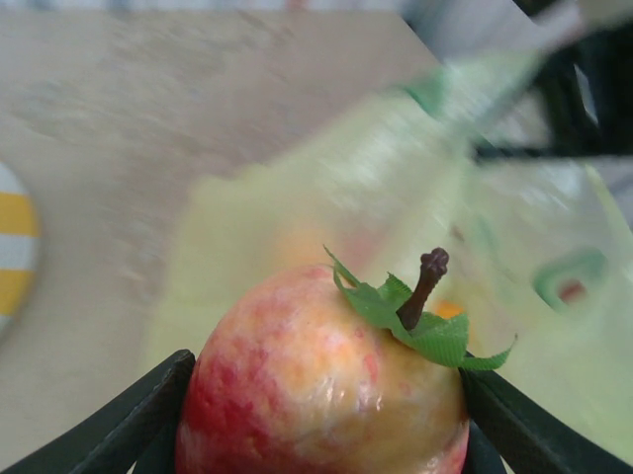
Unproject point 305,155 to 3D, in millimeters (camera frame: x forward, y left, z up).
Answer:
(470, 9, 96)

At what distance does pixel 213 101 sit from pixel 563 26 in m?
0.549

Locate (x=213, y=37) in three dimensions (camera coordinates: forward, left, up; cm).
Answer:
(51.4, 13.3, 26.6)

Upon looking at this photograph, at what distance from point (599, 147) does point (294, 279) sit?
203 mm

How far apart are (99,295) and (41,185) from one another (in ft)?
0.386

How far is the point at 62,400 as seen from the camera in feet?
0.880

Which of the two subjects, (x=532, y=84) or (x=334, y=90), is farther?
(x=334, y=90)

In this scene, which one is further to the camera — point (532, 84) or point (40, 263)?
point (40, 263)

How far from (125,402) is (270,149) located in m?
0.405

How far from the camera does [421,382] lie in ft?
0.239

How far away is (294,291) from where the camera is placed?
0.083 meters

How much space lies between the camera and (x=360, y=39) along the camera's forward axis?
647 millimetres

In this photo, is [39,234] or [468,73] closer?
[468,73]

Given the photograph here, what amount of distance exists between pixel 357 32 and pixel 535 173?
533 mm

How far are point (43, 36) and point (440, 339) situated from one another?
0.522 meters

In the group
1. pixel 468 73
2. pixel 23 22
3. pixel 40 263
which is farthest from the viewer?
pixel 23 22

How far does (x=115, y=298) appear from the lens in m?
0.314

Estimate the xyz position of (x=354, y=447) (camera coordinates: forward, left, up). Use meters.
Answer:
(0.066, -0.007, -0.037)

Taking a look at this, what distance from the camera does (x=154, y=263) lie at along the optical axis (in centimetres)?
34.0

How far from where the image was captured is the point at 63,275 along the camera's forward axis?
0.308 meters

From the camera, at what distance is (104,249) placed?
329 millimetres

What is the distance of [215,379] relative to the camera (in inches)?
2.91

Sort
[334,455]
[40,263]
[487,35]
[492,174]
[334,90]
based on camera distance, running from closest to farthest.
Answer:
[334,455] < [492,174] < [40,263] < [334,90] < [487,35]
